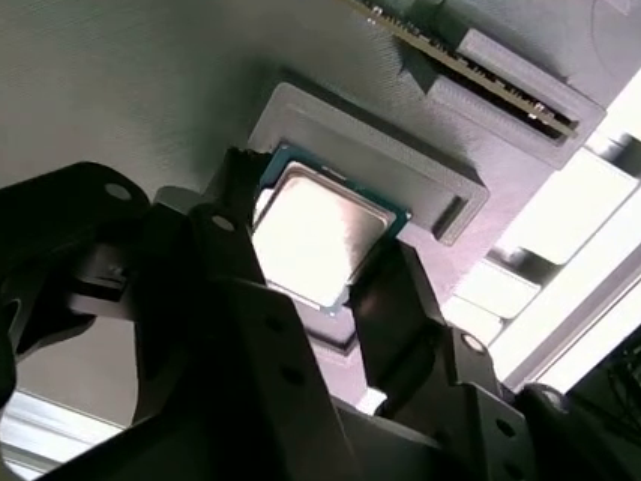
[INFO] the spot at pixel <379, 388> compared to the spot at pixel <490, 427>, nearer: the spot at pixel <490, 427>
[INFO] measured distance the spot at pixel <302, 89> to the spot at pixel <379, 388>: 2.8 in
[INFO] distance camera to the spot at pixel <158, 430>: 2.9 in
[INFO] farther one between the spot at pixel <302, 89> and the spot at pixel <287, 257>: the spot at pixel <287, 257>
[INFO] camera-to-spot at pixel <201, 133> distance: 5.8 in
